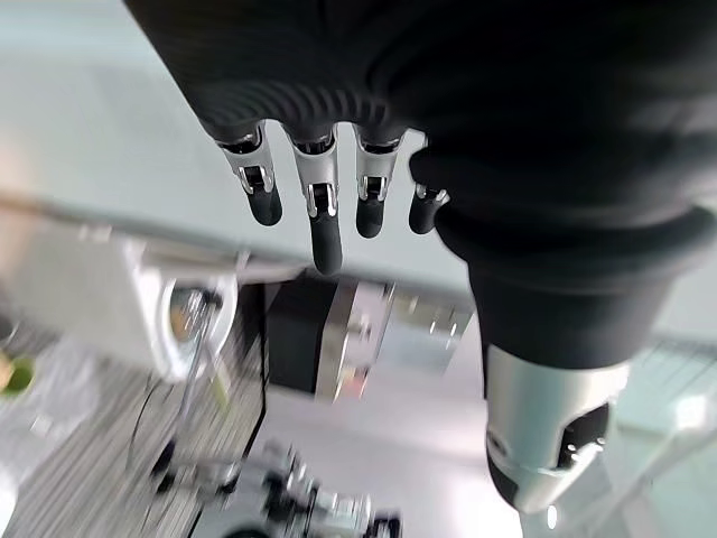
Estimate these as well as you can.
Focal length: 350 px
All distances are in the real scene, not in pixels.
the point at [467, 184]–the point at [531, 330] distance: 3.9 cm.
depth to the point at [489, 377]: 10.8 cm.
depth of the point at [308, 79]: 7.5 cm.
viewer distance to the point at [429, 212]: 16.5 cm.
